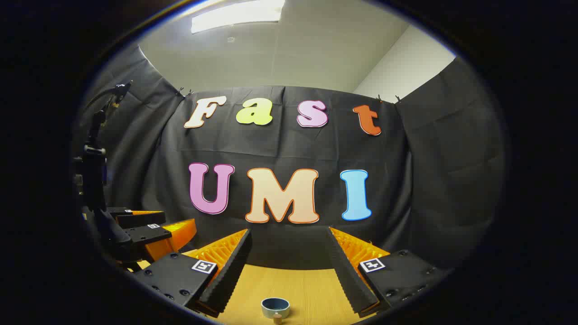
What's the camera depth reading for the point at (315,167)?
77.7 centimeters
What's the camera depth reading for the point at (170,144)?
68.4 centimeters
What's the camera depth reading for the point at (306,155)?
81.0 centimeters
